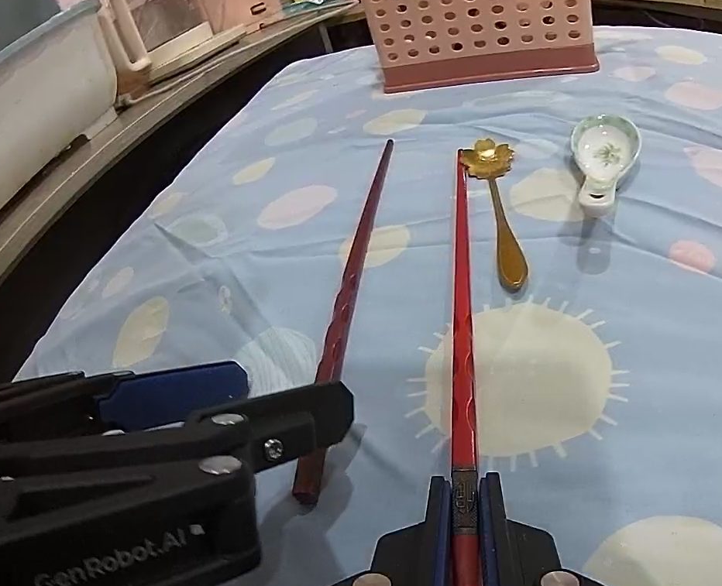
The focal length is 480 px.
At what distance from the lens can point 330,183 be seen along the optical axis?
0.29 m

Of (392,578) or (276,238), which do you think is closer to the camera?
(392,578)

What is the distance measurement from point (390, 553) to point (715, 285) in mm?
148

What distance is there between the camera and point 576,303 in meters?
0.16

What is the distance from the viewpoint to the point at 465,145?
27.4cm

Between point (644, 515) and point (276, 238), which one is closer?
point (644, 515)

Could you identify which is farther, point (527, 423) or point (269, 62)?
point (269, 62)

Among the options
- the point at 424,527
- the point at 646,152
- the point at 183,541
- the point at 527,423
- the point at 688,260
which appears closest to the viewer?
the point at 183,541

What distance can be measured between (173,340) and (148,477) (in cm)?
17.3

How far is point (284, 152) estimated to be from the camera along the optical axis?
36.1 centimetres

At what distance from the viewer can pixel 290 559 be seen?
0.12 m

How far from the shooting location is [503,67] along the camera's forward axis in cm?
35.3

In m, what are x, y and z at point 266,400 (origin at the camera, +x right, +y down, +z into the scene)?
(-0.024, 0.026, 0.118)

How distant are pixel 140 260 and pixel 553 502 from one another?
0.30m

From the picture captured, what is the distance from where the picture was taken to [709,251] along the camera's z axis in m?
0.15

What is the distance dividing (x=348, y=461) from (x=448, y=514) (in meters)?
0.05

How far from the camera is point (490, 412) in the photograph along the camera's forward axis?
5.46 inches

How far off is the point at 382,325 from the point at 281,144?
250 millimetres

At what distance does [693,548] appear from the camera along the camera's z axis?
0.09 m

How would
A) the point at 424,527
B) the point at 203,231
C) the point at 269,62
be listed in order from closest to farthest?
the point at 424,527, the point at 203,231, the point at 269,62

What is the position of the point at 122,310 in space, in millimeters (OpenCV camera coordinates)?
(-150, 5, 275)

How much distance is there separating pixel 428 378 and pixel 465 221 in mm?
85

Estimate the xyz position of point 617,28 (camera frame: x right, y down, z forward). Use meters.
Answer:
(0.260, -0.314, 0.426)
